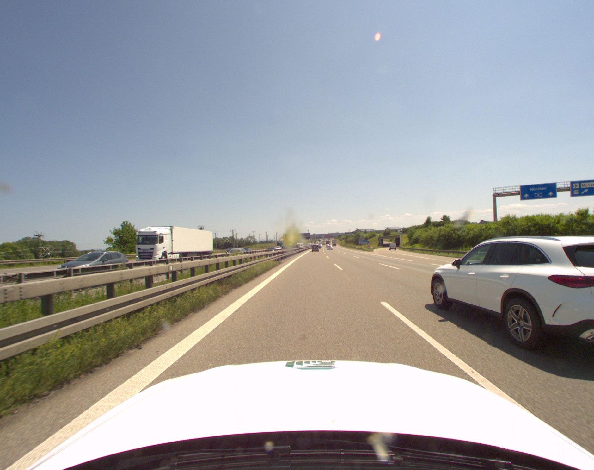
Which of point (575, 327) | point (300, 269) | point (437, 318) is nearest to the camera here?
point (575, 327)

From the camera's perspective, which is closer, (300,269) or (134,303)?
(134,303)

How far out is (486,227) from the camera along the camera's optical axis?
3954cm

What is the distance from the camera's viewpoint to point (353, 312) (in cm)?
695

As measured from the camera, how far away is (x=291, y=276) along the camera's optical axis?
1550 centimetres

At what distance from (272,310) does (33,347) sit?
4478 millimetres

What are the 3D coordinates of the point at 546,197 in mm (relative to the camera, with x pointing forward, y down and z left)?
(49919, -6137, -41442)

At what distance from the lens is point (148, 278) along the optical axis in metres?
6.90

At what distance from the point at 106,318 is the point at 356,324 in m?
4.28

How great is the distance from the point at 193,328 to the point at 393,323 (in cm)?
383

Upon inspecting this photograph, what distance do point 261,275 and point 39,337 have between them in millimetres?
13128

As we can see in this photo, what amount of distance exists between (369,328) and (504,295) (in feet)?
7.38

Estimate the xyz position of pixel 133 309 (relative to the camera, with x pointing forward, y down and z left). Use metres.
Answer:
(5.47, 1.31, 2.88)

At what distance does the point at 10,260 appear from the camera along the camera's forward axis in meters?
28.3

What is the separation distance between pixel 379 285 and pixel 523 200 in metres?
53.2

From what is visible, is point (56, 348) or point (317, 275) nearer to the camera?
point (56, 348)

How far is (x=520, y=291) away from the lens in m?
4.36

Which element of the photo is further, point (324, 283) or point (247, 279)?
point (247, 279)

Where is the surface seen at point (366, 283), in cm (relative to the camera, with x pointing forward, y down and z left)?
(1236, 195, -282)

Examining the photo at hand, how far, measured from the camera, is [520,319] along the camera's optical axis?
4.40 m

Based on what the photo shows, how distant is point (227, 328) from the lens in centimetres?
577

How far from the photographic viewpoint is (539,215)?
1391 inches

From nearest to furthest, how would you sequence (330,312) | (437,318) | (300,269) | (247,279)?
(437,318) → (330,312) → (247,279) → (300,269)
